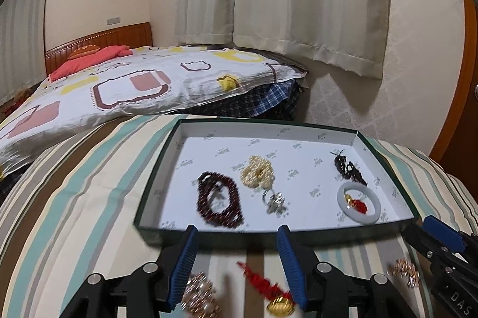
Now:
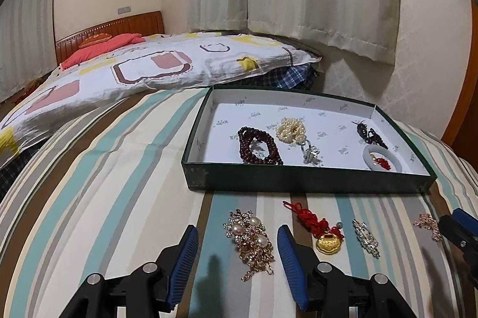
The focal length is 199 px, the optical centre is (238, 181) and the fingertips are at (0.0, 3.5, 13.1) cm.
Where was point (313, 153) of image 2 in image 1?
[277, 202]
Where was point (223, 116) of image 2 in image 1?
[189, 154]
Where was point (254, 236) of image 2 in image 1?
[200, 303]
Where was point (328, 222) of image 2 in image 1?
[280, 287]
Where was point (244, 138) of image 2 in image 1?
[204, 187]
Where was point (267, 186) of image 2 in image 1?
[220, 246]
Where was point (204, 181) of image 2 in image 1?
[158, 240]
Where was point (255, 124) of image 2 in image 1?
[220, 165]
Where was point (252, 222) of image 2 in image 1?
[200, 288]
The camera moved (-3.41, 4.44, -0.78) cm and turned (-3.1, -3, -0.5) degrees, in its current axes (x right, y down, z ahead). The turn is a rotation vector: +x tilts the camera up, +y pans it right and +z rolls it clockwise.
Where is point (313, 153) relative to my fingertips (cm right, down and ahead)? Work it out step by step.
In image 1: (277, 202)
Lens distortion: small
Without the rotation = (277, 202) rotated by (3.1, 3, 0.5) degrees = (288, 192)
Shift in y = 192 − 153 = 39 px
Pixels from centre = 192 − 181 = 11 px
Depth = (focal length × move down − pixels from centre × move ahead) / shift = (199 × 4.44 − 11 × (-0.78)) / 39 = (883.56 − (-8.58)) / 39 = 892.14 / 39 = 22.9 cm
Right of the camera ≈ 9.1 cm
Down from the camera ≈ -3.5 cm
From the fingertips = (right, down, depth) − fingertips = (9.1, -3.5, 22.9) − (0.0, 3.5, 13.1) = (9.1, -7.0, 9.8) cm
Is that point where the fingertips would close? no
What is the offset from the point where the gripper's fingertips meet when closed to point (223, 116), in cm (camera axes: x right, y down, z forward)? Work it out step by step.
In image 1: (189, 154)
Lens distortion: too large to triangulate
Estimated depth ≈ 29.3 cm
Right of the camera ≈ -2.3 cm
Down from the camera ≈ -10.1 cm
From the fingertips = (right, down, depth) − fingertips = (-2.3, -10.1, 29.3) − (0.0, 3.5, 13.1) = (-2.3, -13.6, 16.2) cm
Is that point where the fingertips would close? no
